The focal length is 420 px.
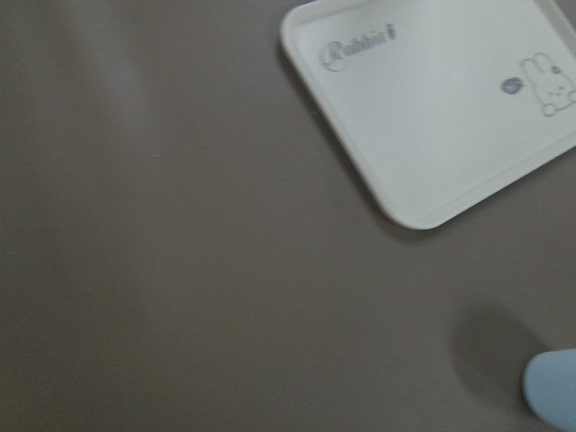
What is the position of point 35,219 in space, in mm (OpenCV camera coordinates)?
(-175, 0, 290)

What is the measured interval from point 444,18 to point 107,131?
33.6 cm

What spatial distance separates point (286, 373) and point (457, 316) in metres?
0.15

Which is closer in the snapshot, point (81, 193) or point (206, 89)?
point (81, 193)

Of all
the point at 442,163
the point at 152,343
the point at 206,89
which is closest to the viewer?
the point at 152,343

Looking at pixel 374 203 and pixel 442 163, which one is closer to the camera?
pixel 374 203

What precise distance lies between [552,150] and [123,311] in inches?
15.99

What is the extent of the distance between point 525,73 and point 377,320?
0.981ft

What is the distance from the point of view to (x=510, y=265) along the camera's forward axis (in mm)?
363

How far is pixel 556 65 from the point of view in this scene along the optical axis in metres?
0.43

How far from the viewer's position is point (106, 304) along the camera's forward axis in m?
0.29

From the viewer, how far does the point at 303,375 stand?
303 mm

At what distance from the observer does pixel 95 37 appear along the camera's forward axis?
33.2cm

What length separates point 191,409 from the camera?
282 mm

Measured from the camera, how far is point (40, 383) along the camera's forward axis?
0.27 metres

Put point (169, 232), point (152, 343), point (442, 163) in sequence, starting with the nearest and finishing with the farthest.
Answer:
point (152, 343)
point (169, 232)
point (442, 163)

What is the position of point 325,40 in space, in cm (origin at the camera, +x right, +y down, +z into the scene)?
(3.3, -15.9, 37.5)

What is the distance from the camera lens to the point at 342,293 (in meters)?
0.32

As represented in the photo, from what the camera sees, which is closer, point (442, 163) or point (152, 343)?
point (152, 343)

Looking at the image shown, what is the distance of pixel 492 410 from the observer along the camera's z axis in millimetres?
327

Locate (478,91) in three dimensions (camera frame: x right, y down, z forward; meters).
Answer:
(0.183, -0.122, 0.402)

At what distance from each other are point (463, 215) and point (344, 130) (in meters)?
0.13

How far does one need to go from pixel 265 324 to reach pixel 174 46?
236 mm
